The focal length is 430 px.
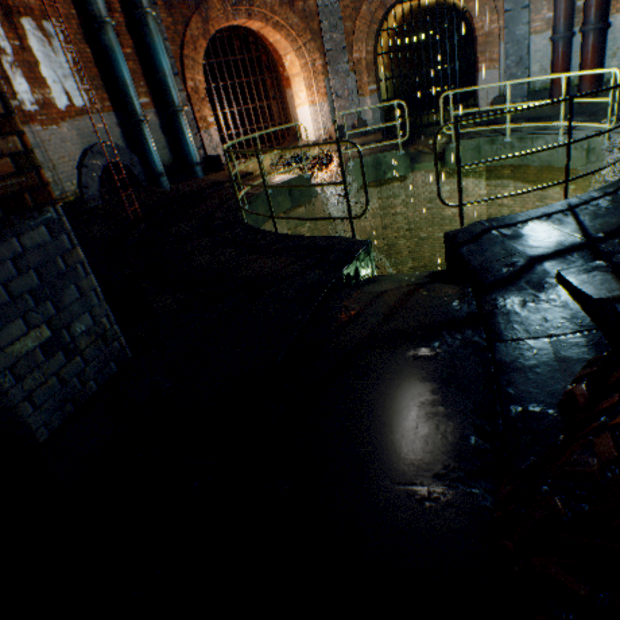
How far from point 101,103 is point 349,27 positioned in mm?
7946

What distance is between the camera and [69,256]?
8.93ft

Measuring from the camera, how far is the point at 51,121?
9145 millimetres

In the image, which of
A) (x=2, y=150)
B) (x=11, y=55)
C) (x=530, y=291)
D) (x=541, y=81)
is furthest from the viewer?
(x=541, y=81)

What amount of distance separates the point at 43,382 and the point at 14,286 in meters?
0.54

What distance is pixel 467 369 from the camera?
309 cm

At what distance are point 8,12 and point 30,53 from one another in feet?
2.14

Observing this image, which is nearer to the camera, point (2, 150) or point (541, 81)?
point (2, 150)

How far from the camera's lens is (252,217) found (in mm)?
9611

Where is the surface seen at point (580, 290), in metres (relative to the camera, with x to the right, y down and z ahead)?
(2.04, -0.14, 3.08)

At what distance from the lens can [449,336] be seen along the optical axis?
139 inches

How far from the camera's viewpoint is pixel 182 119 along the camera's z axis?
1178cm

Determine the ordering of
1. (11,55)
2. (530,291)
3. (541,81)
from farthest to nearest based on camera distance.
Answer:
(541,81) → (11,55) → (530,291)

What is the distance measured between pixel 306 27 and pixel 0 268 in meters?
14.1

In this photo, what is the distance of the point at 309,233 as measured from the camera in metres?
12.2

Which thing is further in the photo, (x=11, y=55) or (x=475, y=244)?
(x=11, y=55)

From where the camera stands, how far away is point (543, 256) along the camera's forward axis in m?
4.02

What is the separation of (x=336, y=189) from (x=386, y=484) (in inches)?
428

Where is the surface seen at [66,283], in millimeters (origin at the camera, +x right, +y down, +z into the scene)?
(-1423, -151, 2686)

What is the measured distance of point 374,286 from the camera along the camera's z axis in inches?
195

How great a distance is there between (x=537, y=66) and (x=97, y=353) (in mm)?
14460

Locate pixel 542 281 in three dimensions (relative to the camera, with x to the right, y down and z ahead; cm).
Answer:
(206, -25, 364)

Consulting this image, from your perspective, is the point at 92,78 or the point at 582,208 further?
the point at 92,78
